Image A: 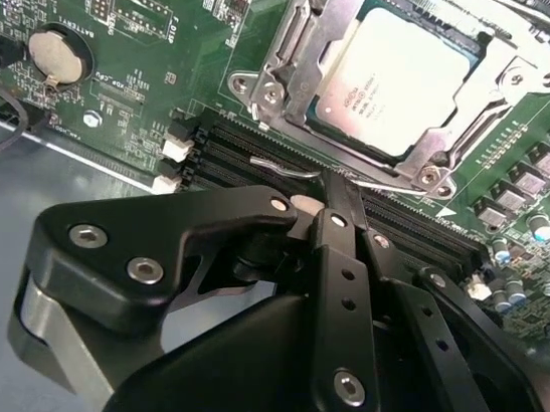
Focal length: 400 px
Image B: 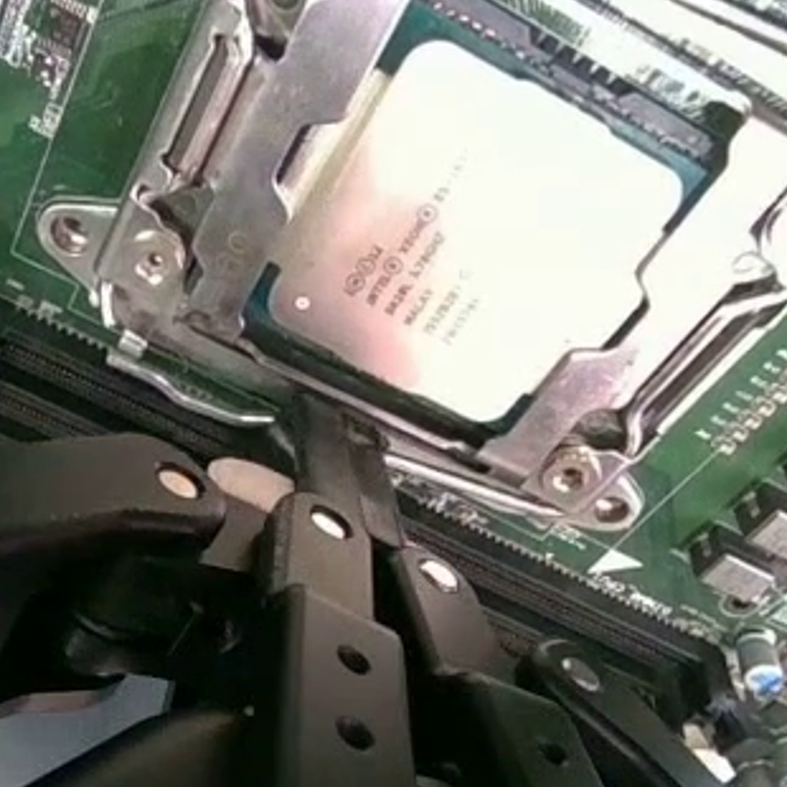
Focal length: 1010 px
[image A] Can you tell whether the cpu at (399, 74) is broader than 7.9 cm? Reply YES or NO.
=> NO.
